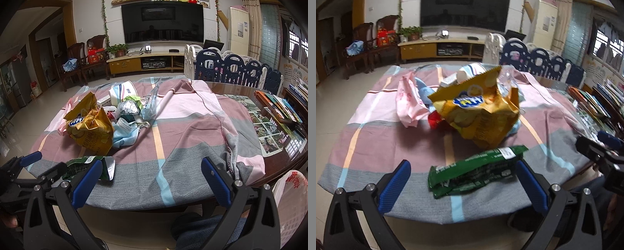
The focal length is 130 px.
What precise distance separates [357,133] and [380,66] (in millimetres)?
2389

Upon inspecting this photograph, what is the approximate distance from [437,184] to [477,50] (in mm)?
2326

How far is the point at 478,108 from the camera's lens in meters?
0.16

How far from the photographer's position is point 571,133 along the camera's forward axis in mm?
282

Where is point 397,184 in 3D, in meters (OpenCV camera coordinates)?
(-0.053, 0.045, 0.077)

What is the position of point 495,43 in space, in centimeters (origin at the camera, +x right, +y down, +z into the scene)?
(33.6, -103.1, 137.5)

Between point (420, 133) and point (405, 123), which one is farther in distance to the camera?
point (420, 133)

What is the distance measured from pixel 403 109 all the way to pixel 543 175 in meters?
0.28

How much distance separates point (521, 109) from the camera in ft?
1.08

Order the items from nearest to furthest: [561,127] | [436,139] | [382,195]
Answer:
1. [382,195]
2. [436,139]
3. [561,127]

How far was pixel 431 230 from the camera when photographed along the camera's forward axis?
431 mm

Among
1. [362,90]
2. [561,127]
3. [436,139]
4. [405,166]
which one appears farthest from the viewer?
[362,90]

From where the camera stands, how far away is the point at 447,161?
0.20 meters

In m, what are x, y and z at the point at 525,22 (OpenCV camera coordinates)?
(1.250, -2.217, 1.945)

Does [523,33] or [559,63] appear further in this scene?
[523,33]

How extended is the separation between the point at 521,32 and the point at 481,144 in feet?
9.83

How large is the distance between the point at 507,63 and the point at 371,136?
5.054 feet

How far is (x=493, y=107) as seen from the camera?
0.536 feet

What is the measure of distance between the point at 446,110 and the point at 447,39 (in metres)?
2.21

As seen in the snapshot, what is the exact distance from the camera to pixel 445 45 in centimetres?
182.7

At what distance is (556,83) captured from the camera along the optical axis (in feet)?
1.99

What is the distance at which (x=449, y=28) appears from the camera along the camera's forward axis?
1.91 m

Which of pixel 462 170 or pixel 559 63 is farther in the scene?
pixel 559 63
